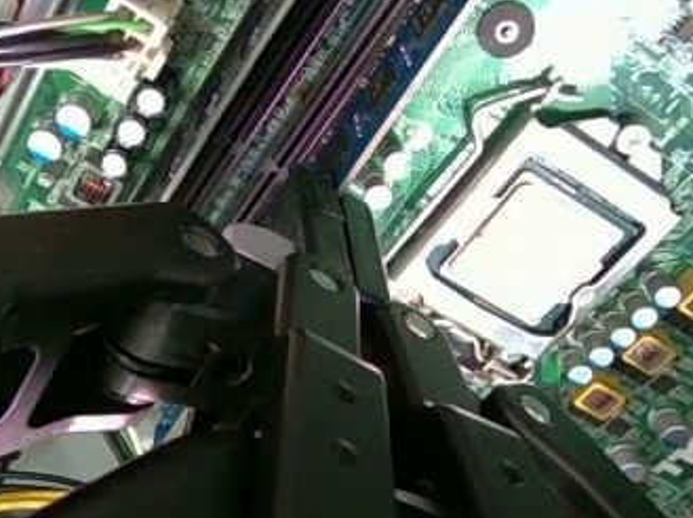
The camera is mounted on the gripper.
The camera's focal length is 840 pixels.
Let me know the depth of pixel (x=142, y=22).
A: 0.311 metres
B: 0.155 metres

B: 0.155 metres

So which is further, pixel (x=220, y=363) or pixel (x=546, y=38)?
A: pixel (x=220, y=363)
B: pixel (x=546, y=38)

B: pixel (x=546, y=38)

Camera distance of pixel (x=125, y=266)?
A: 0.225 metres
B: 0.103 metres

B: 0.103 metres

